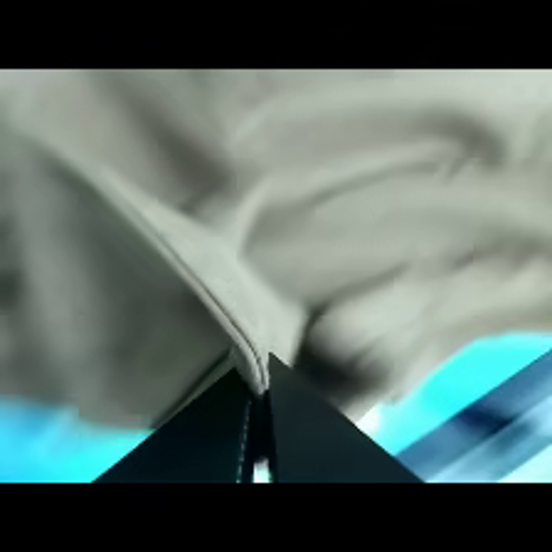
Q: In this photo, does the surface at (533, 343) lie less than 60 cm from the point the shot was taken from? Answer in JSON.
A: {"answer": true}
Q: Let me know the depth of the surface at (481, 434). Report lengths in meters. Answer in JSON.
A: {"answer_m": 0.484}
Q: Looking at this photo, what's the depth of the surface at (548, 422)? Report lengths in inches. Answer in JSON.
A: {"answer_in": 19.6}
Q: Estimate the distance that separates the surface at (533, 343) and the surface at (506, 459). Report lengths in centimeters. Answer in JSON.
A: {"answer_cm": 9.8}
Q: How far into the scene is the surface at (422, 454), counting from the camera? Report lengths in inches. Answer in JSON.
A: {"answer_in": 18.2}
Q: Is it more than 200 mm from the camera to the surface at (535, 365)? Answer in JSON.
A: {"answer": true}
